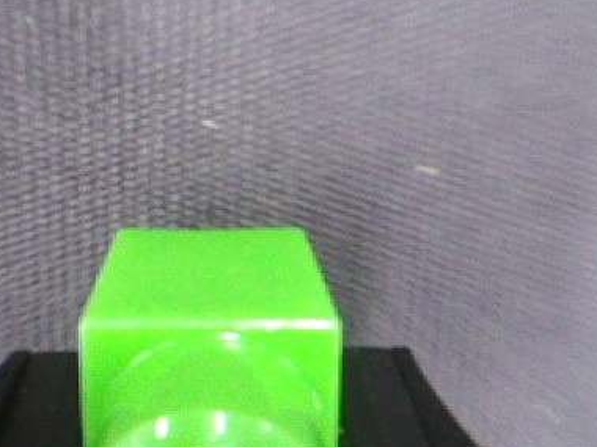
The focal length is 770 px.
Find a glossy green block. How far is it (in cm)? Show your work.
Pixel: (209, 333)
Opposite edges: (82, 410), (336, 410)
Apparent size = 336 - 82 = 254 px
Actual size ≈ 3.0 cm
Depth = focal length · actual size / apparent size = 770 · 3.0 / 254 = 9.1 cm
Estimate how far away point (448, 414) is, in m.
0.094
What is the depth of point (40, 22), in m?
0.127
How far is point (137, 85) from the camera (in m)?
0.128
